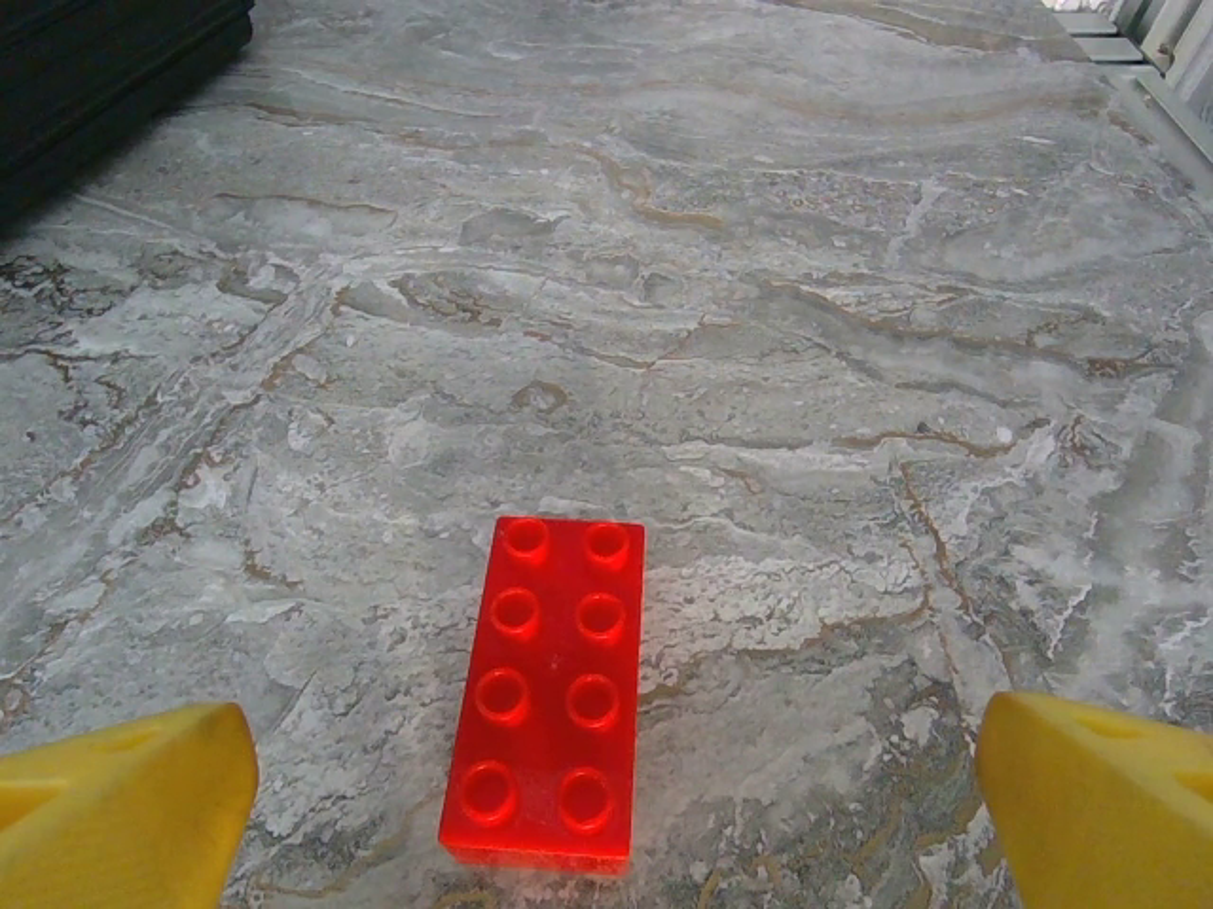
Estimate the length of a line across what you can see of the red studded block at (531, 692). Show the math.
Actual span ≈ 3.0 cm
Edge pixels: (466, 689), (636, 699)
Apparent span = sqrt((636 - 466)^2 + (699 - 689)^2) = 170 px
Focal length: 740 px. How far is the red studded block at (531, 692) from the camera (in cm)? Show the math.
Distance = focal length * actual span / apparent span = 740 * 3.0 / 170 = 13.1 cm
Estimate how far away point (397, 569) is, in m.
0.171
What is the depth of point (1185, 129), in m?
0.316
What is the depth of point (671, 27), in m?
0.342
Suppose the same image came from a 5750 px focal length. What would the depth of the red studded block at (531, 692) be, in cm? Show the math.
Distance = focal length * actual span / apparent span = 5750 * 3.0 / 170 = 101.5 cm
